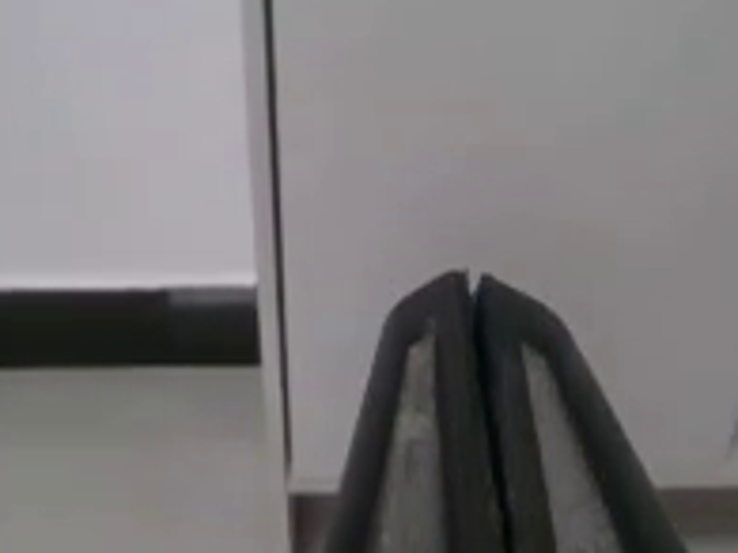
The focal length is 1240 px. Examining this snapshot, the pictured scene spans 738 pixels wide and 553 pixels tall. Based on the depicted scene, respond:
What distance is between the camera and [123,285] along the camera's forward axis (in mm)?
760

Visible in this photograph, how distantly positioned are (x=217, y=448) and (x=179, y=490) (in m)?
0.037

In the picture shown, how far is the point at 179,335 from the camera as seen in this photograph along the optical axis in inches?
30.48

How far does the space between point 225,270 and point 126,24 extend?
0.163m

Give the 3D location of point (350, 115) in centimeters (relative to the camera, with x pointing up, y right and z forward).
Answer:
(5.8, -0.7, 45.8)

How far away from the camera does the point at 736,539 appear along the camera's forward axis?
0.686m

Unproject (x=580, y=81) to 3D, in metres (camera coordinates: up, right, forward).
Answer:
(0.071, 0.077, 0.457)

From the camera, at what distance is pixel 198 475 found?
2.380ft

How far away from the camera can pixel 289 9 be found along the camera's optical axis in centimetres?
43.2

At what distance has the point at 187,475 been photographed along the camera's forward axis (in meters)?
0.725

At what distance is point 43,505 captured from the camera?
0.708m

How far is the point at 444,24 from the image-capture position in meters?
0.440

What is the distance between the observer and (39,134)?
705mm

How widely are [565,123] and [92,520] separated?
38.6 centimetres

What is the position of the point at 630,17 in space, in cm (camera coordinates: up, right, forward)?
(9.1, 9.2, 44.4)
